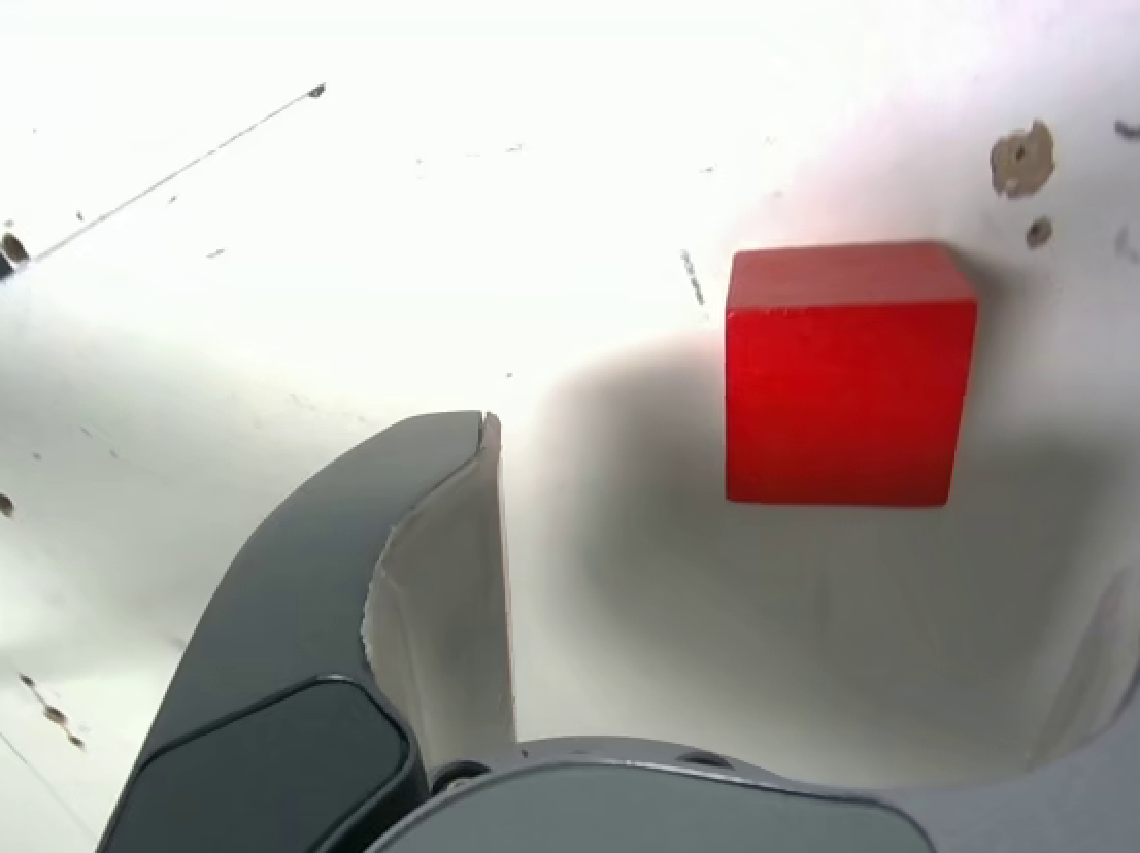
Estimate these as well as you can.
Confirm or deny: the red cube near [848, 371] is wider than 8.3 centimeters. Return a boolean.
False
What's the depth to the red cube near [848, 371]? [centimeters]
14.1 centimeters.
